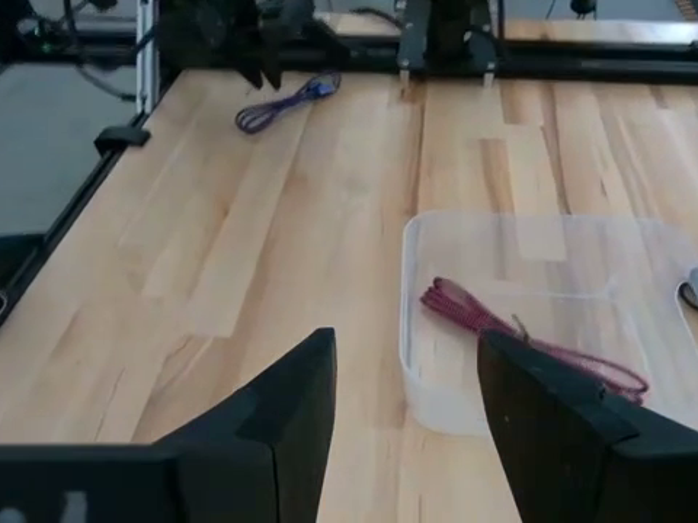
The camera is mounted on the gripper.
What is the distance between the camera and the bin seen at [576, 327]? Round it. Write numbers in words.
Fourteen inches
